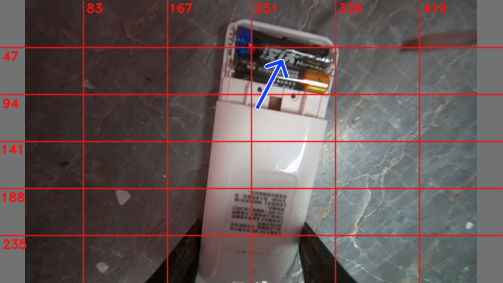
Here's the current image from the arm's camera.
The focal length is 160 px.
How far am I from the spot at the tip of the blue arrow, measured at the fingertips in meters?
~0.089 m

